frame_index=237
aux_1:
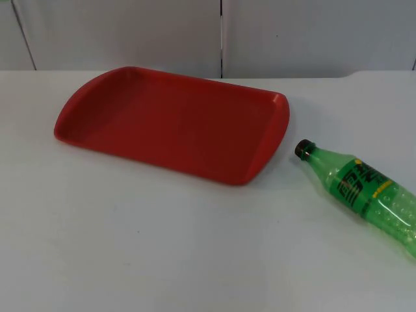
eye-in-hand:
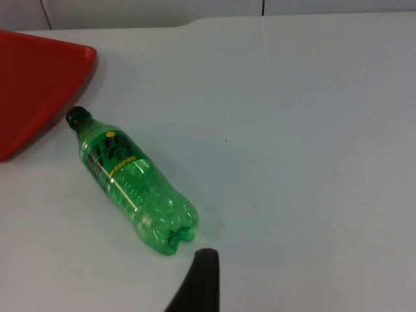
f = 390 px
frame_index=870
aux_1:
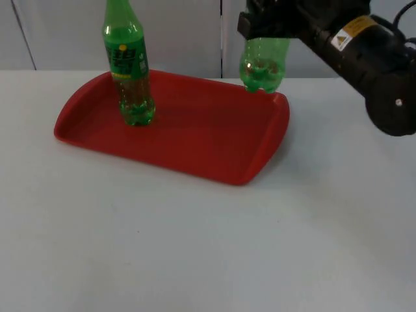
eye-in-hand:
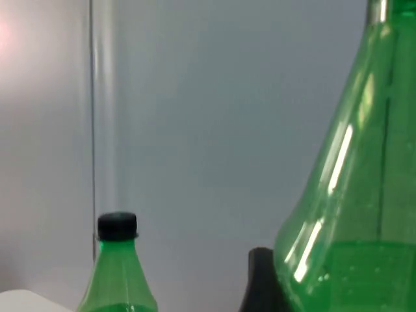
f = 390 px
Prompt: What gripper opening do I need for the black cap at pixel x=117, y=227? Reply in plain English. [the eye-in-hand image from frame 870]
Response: In reality, the black cap at pixel x=117, y=227 is 28 mm wide.

